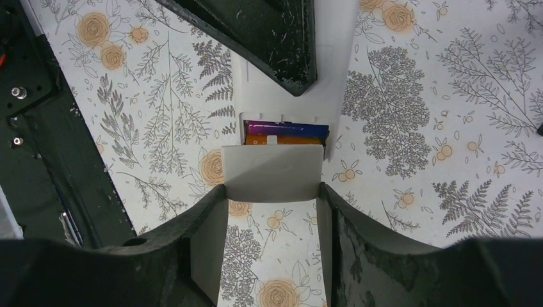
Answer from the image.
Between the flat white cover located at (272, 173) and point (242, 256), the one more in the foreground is the flat white cover located at (272, 173).
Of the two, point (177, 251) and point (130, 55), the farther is point (130, 55).
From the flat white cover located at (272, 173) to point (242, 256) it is 17.7 cm.
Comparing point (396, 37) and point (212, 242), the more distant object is point (396, 37).
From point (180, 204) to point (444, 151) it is 27.3 cm.
